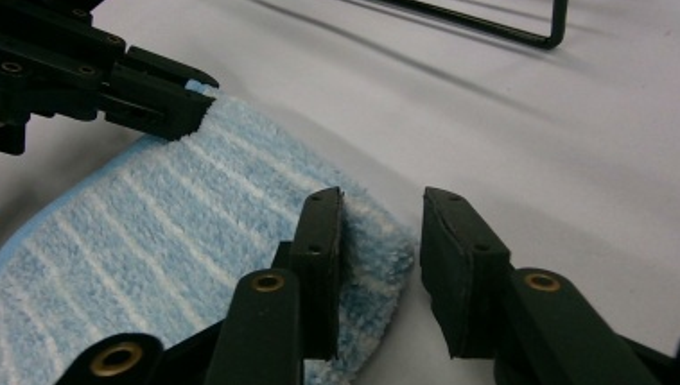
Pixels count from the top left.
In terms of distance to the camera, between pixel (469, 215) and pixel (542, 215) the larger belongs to pixel (542, 215).
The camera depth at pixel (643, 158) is 10.9 cm.
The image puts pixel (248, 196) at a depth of 13.0 cm.
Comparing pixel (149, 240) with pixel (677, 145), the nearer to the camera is pixel (677, 145).
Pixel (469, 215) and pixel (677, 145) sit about 7.4 cm from each other.
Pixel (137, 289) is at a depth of 12.1 cm.
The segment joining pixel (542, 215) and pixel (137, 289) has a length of 12.4 cm.
